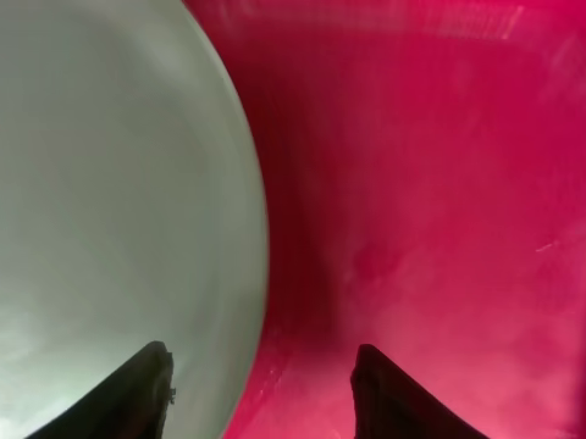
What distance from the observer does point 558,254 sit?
11.5 centimetres

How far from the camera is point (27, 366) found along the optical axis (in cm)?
11.6

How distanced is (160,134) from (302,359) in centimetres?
7.7

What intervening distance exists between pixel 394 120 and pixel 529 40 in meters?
0.042

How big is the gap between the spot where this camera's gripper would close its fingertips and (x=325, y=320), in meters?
0.028

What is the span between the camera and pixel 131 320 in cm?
11.4

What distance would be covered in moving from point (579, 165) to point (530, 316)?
4.4 cm

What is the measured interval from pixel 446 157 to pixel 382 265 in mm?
35

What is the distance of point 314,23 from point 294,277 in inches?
2.93

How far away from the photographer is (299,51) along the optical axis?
0.116 meters

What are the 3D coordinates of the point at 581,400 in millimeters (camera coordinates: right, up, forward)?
(78, -49, 114)

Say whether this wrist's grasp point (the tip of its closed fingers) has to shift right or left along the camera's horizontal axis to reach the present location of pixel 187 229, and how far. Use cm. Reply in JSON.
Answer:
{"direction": "left", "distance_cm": 2.2}

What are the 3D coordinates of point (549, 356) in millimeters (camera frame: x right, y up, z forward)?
(70, -38, 114)

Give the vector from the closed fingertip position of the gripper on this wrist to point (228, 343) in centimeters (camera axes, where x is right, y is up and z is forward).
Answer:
(-1.0, -0.2, 2.0)

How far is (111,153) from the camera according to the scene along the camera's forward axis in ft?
0.374

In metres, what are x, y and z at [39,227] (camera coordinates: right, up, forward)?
(-0.078, -0.002, 0.115)

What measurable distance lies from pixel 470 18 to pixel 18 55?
13.5 centimetres

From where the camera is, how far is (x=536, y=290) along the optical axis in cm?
11.5

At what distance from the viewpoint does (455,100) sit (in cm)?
11.6

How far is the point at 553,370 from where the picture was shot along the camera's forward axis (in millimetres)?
114

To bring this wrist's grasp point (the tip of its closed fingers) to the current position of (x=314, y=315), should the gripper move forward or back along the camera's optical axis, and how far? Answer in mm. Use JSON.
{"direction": "forward", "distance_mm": 21}

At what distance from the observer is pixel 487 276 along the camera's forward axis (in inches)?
4.53
